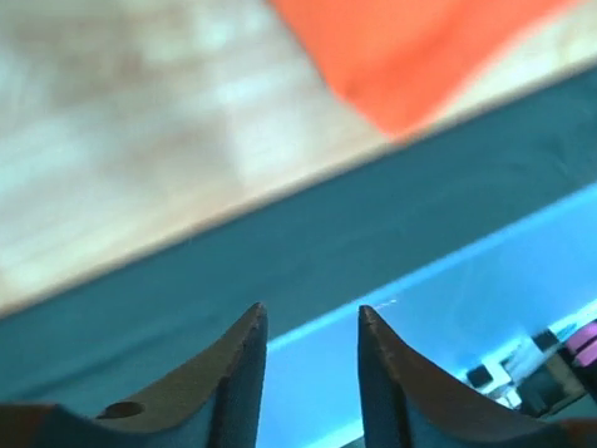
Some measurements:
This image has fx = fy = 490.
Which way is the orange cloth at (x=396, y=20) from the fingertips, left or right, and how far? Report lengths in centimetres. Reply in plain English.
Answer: Estimate: 2.5 centimeters right.
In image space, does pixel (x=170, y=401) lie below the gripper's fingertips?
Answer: Yes.
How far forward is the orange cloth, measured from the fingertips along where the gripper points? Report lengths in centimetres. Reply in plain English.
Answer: About 6.4 centimeters along the axis.
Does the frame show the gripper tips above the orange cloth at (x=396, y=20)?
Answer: No.
